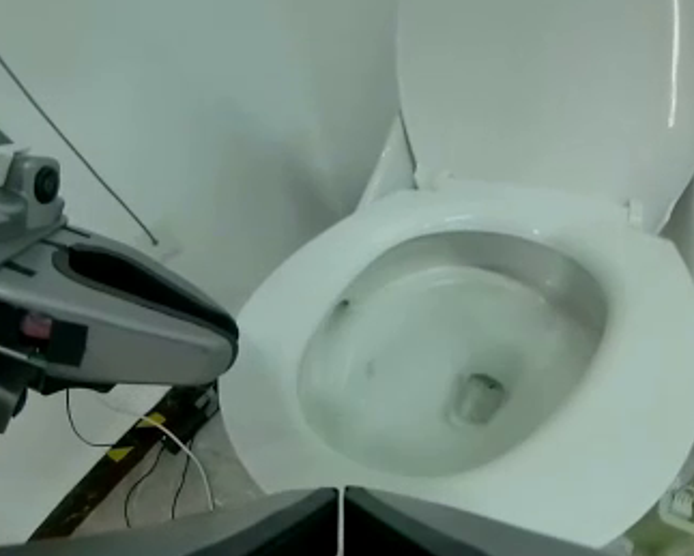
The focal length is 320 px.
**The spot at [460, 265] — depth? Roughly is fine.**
433 mm

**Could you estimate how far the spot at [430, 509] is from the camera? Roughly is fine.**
78 mm

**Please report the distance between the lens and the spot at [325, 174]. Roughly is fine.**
1051 mm

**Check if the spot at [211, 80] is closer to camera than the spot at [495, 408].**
No

